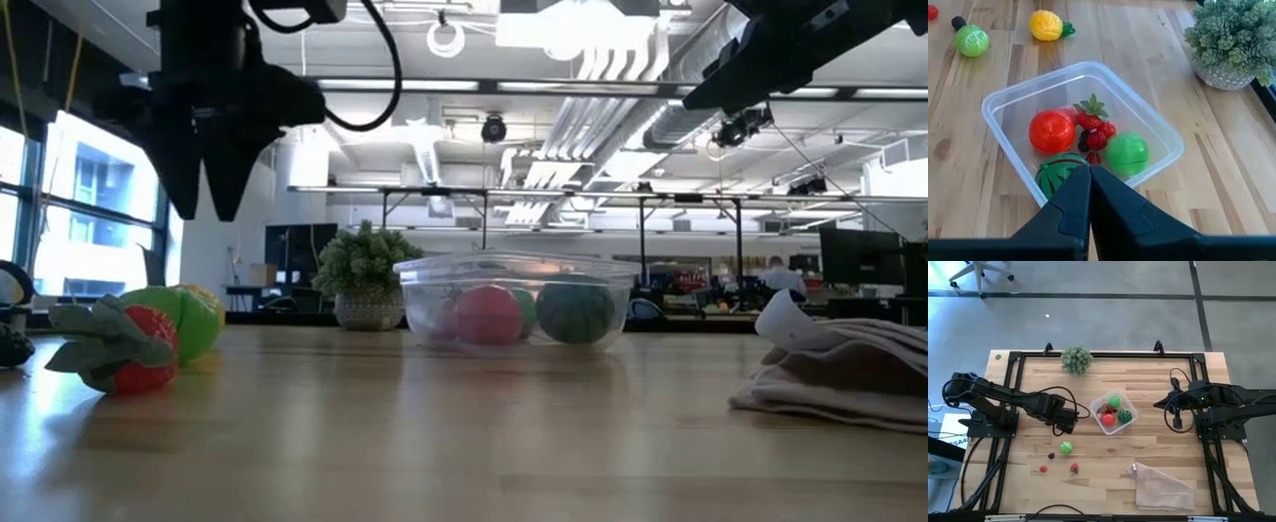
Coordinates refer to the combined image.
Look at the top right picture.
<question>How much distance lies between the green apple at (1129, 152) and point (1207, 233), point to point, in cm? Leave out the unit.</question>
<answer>12.9</answer>
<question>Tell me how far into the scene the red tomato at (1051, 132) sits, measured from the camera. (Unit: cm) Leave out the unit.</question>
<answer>34.4</answer>
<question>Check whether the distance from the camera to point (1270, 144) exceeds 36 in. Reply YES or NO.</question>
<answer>NO</answer>
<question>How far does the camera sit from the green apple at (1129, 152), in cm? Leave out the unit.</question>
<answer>34.7</answer>
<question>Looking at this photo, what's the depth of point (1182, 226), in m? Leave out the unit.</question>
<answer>0.066</answer>
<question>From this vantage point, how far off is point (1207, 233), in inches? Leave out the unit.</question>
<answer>14.1</answer>
